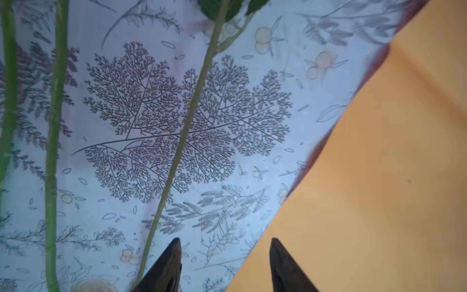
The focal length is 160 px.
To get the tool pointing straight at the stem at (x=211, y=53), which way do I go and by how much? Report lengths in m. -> left 0.008; up 0.094
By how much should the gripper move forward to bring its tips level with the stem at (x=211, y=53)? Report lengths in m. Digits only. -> 0.063
